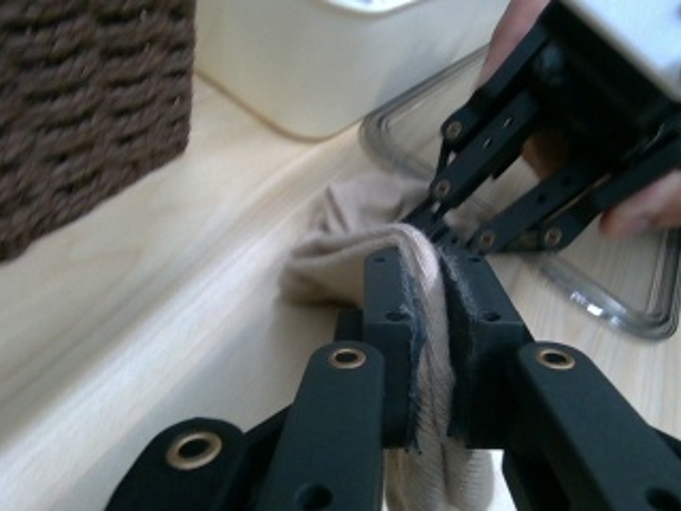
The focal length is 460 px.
Please report the distance between the lens and the surface at [394, 152]. Roughly is fine.
26 cm
distance from camera to the surface at [675, 333]? Roughly is fine.
23 cm
What distance separates the surface at [341, 237] from the camera? Roughly is fine.
17 cm
Of the surface at [311, 205] and the surface at [643, 256], which is a longer way from the camera?
The surface at [643, 256]
Quick one: the surface at [101, 260] or the surface at [575, 320], which is farther out from the camera?
The surface at [575, 320]
